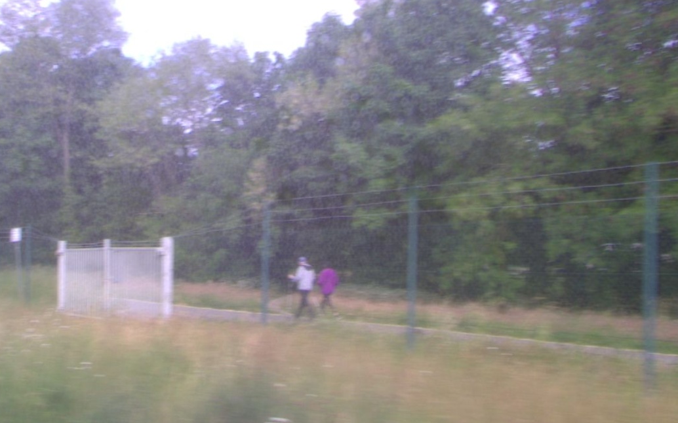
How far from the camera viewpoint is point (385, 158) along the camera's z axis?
69.6ft

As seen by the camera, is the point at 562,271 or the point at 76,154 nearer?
the point at 562,271

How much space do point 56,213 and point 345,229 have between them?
28.8 metres

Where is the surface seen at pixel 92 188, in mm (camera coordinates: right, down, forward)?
(-16815, -1602, 42325)

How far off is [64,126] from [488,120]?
3688cm

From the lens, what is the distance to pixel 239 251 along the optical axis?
1186 inches

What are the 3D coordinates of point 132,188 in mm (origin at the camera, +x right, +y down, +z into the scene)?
(-12015, -1351, 36452)

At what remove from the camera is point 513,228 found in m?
23.6

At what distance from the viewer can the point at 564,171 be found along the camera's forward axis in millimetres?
18351

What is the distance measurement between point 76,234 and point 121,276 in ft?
104

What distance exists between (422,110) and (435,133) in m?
1.36

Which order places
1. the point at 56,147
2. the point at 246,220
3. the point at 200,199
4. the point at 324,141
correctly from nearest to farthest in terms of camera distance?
the point at 324,141 → the point at 246,220 → the point at 200,199 → the point at 56,147

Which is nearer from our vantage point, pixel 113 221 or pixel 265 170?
pixel 265 170

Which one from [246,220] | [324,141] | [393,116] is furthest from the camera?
[246,220]

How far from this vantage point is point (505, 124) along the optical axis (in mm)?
17034

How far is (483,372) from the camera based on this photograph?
7.45 meters

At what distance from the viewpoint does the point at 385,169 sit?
2116cm

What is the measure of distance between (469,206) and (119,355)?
45.4 ft

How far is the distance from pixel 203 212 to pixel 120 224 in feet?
25.0

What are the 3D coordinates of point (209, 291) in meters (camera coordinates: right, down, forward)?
(-4.76, 2.81, 23.24)

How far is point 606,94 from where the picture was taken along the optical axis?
63.5 feet

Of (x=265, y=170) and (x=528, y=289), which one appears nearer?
(x=528, y=289)

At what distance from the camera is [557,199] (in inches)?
851
